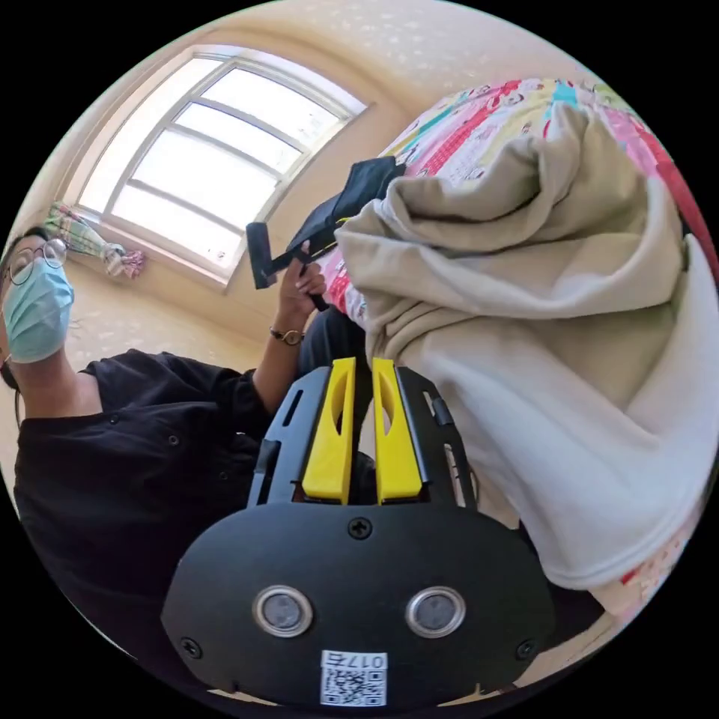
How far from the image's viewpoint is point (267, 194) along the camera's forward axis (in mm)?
1154

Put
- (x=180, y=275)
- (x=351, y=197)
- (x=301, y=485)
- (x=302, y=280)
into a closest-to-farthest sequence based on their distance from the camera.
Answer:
1. (x=301, y=485)
2. (x=302, y=280)
3. (x=351, y=197)
4. (x=180, y=275)

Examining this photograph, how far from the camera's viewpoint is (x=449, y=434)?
75 millimetres

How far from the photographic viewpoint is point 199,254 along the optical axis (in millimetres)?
1165

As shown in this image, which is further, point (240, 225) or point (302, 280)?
point (240, 225)

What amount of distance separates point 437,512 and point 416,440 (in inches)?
1.16

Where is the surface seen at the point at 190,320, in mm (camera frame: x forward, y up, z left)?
(1236, 333, 1245)

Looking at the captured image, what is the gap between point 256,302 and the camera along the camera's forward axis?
1434 mm

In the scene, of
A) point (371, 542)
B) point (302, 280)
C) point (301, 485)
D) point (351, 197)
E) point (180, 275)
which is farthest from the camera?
point (180, 275)

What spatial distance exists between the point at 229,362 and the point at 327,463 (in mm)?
1487

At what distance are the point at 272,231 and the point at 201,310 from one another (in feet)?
2.54

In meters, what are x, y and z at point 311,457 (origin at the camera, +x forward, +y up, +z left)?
(0.068, -0.032, 0.016)

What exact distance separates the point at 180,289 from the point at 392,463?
1770mm

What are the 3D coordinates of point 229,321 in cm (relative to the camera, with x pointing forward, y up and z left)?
(141.7, 33.5, 99.4)

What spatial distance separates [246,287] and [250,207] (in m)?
0.62

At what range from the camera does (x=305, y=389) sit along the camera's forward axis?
0.310 feet

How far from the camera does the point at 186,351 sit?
1023 millimetres

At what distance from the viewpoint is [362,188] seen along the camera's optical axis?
46.5 centimetres

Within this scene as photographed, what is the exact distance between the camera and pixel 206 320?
1.32 m

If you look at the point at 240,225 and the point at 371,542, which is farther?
the point at 240,225

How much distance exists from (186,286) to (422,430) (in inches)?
68.90

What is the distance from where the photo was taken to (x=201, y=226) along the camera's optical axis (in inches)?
42.40

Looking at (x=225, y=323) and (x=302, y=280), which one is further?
(x=225, y=323)
